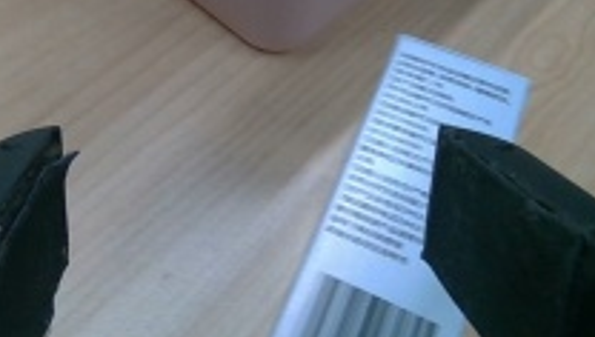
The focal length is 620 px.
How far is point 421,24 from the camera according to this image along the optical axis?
29.4 cm

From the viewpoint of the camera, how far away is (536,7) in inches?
12.21

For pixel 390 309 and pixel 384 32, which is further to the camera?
pixel 384 32

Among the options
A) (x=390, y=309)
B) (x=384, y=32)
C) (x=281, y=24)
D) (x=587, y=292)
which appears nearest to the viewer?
(x=587, y=292)

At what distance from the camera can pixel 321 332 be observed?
0.718ft

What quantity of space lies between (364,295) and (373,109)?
79mm

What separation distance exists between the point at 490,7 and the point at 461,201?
23.2 cm

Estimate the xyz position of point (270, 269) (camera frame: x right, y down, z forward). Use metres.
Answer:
(-0.011, 0.036, 0.227)

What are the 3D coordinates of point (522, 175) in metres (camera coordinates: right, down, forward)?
(0.029, 0.001, 0.089)

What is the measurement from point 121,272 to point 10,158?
14.0cm

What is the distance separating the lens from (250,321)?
0.22 meters

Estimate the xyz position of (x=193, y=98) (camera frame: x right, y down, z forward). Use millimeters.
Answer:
(-44, -29, 255)

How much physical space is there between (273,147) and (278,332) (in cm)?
7.3

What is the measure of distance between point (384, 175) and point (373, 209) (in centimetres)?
1.6

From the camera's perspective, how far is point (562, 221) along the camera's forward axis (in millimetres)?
77

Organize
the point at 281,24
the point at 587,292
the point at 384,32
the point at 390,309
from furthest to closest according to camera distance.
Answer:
the point at 384,32 > the point at 281,24 > the point at 390,309 > the point at 587,292

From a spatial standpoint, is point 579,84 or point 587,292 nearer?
point 587,292

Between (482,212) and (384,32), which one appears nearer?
(482,212)

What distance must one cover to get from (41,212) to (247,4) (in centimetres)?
18.6

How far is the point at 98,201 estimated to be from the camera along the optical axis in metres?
0.23

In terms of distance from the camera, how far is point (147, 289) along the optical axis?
215mm

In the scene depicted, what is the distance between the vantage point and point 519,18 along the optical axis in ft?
1.00

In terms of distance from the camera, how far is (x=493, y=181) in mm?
90
